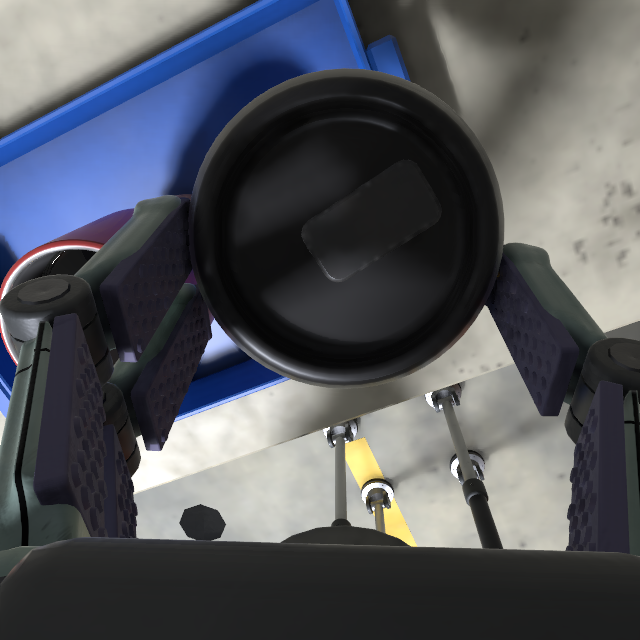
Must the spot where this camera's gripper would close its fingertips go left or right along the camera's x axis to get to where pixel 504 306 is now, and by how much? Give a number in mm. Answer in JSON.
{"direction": "right", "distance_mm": 40}

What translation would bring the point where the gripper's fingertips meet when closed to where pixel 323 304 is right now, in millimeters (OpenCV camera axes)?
(-5, 2, 4)

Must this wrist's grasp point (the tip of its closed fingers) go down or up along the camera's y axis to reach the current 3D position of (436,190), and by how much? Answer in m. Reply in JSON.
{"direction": "up", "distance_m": 0.027}

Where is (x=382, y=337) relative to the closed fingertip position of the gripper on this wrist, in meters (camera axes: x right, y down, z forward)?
(0.011, 0.011, 0.005)

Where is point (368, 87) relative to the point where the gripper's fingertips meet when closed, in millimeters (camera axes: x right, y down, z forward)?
(5, -47, -16)

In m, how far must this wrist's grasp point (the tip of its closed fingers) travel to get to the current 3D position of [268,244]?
0.02

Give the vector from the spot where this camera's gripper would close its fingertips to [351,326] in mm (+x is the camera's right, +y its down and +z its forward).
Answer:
(2, 8, 5)

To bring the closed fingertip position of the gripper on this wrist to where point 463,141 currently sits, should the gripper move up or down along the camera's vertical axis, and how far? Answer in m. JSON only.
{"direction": "up", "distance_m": 0.035}

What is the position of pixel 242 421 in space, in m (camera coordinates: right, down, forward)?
(-0.063, 0.082, 0.414)

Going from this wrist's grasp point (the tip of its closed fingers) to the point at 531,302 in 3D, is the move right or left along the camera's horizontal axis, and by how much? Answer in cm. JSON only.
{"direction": "right", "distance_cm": 4.0}

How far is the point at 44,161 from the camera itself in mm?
337

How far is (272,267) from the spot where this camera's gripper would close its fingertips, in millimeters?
20

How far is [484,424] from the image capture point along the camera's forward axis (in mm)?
1408

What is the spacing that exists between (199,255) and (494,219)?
72 millimetres

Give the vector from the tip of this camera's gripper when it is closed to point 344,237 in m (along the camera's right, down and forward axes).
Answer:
(0.000, -0.015, -0.003)

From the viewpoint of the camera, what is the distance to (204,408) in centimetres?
34.6

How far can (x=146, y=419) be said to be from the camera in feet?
0.37

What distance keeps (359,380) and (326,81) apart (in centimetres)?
7.3

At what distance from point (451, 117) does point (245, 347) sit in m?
0.07

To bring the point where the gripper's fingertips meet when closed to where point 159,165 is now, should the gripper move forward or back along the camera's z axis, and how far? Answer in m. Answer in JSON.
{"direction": "forward", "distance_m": 0.202}
